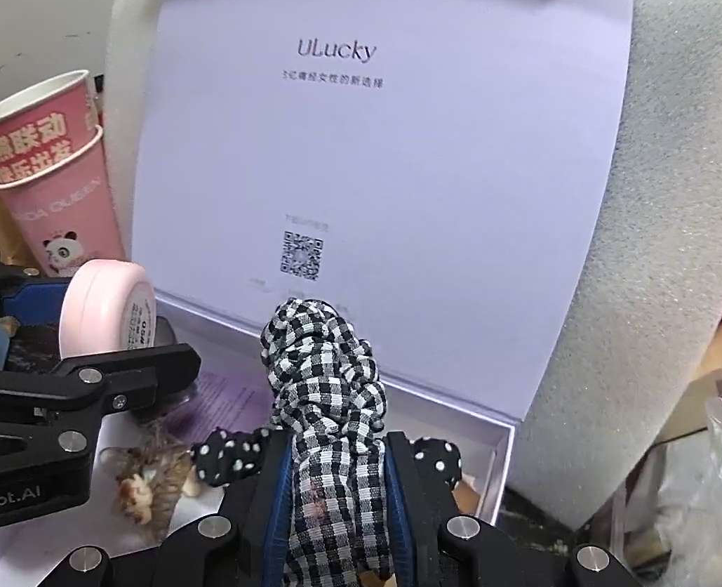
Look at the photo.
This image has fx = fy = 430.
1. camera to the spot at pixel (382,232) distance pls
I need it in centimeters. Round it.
17 cm
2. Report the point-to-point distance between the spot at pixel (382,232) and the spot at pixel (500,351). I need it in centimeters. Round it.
7 cm
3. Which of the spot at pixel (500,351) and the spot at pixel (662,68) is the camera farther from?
The spot at pixel (500,351)
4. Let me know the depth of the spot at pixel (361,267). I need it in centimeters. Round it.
18 cm
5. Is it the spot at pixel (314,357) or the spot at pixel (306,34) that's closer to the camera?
The spot at pixel (314,357)
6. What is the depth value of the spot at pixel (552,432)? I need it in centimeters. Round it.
17 cm
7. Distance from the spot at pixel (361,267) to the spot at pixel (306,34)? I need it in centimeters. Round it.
10 cm
